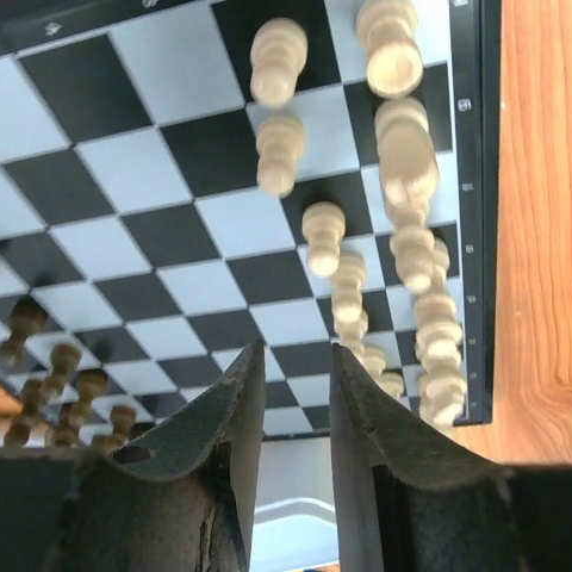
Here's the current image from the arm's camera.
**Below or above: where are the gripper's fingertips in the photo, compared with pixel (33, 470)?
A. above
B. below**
A

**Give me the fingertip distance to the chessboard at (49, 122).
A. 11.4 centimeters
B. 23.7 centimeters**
A

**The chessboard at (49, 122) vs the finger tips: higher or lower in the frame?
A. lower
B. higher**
B

